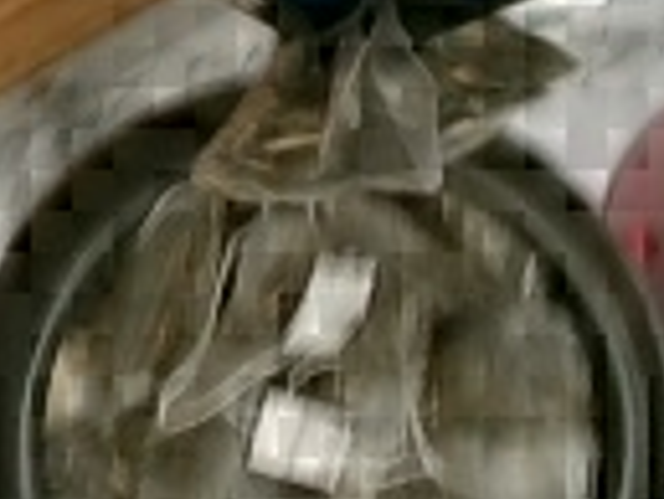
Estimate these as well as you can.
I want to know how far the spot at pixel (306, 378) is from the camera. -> It's roughly 33.7 centimetres from the lens.
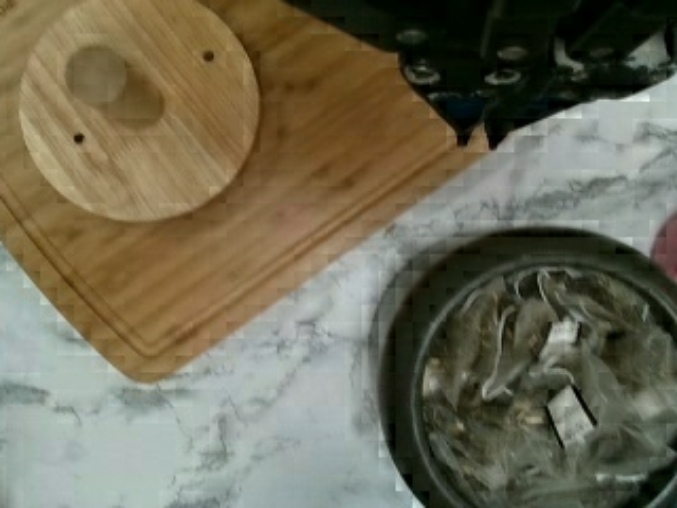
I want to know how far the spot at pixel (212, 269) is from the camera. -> It's roughly 41.9 centimetres from the lens.
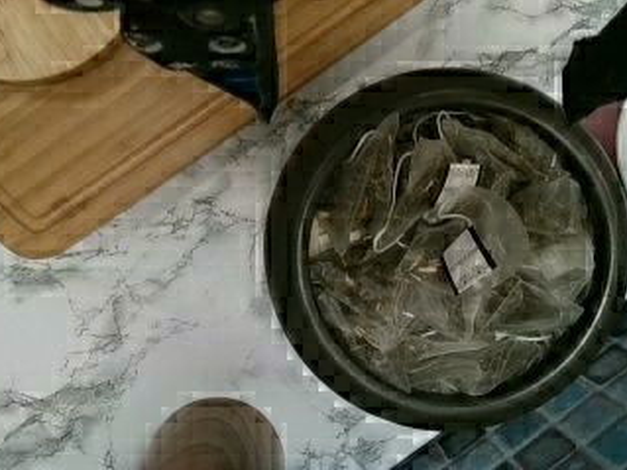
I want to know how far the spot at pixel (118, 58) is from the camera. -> It's roughly 36.0 centimetres from the lens.
